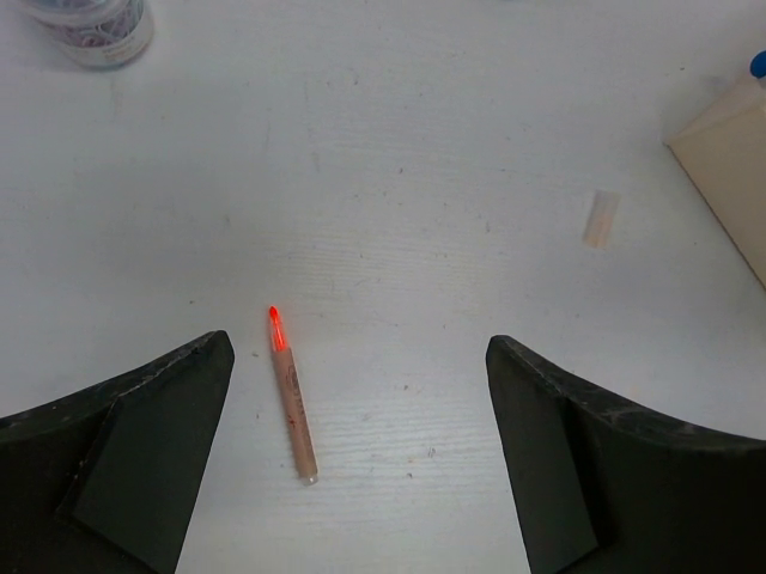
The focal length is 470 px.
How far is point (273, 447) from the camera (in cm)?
27.6
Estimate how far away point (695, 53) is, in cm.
35.9
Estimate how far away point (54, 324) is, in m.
0.253
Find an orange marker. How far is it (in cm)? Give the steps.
Pixel: (283, 353)
Endpoints: (272, 306), (310, 484)
Size in the image = √((310 − 272)² + (484 − 306)²) = 182 px
Real size ≈ 10.8 cm
Depth = focal length × real size / size in the image = 470 × 10.8 / 182 = 27.9 cm
